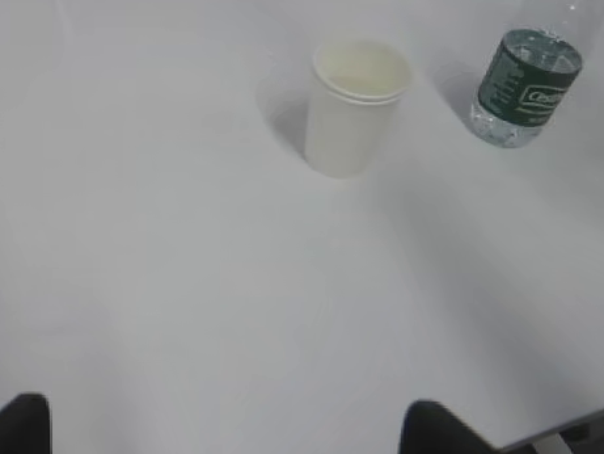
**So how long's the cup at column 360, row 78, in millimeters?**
about 95 mm

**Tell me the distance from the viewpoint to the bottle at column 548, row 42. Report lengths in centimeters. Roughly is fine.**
about 45 cm

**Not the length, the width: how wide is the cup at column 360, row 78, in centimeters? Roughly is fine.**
about 6 cm

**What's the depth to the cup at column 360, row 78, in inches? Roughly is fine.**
about 18 in

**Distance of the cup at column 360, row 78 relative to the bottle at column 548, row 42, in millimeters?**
about 131 mm

